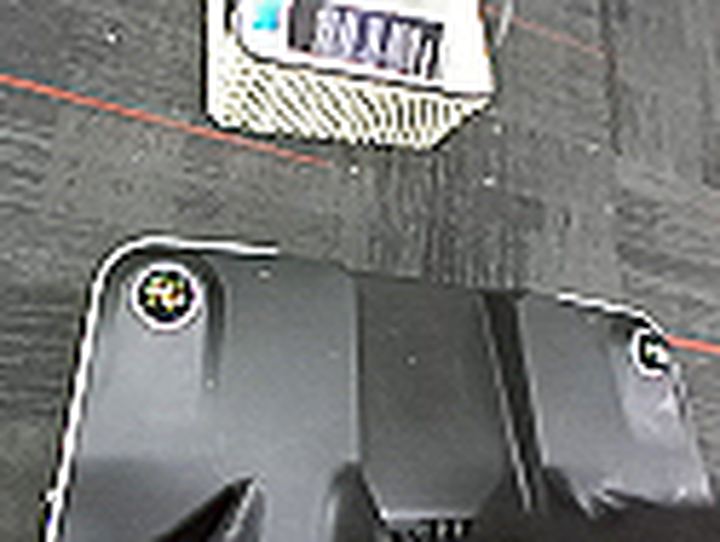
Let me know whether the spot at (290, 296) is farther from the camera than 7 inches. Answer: yes
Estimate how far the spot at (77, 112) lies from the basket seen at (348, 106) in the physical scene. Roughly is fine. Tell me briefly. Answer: About 15 inches.
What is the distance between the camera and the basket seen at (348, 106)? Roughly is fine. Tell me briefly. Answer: 30 inches.
